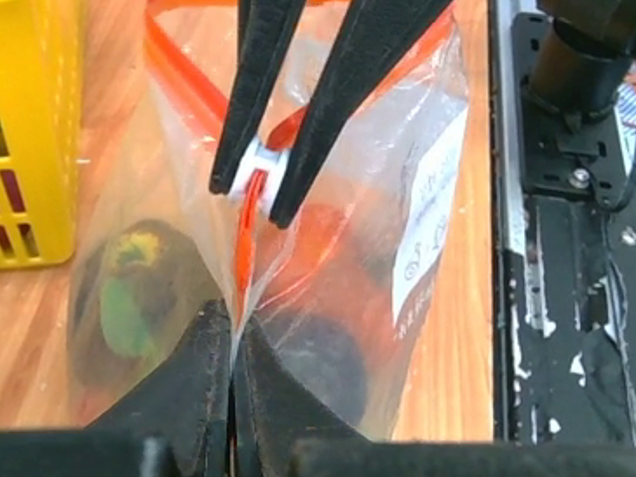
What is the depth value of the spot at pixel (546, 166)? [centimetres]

Somewhere near 49.9 cm.

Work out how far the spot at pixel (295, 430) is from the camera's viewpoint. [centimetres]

8.2 cm.

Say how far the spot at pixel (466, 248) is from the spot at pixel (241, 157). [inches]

Just about 13.3 in.

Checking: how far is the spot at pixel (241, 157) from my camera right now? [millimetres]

About 141 mm from the camera.

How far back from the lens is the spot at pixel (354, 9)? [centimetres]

It's roughly 12.6 cm from the lens.

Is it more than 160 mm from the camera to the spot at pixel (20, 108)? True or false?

True.

